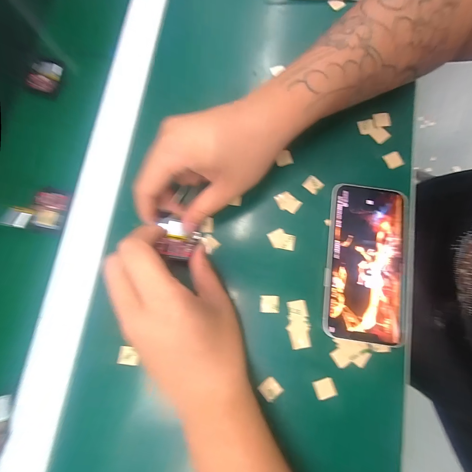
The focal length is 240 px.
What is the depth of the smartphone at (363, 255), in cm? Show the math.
Edges: (370, 187), (361, 341)
Real size parallel to the image plane ≈ 14.7 cm
Size in the image = √((370 − 361)² + (341 − 187)²) = 154 px
Depth = focal length × real size ÷ size in the image = 240 × 14.7 ÷ 154 = 22.9 cm
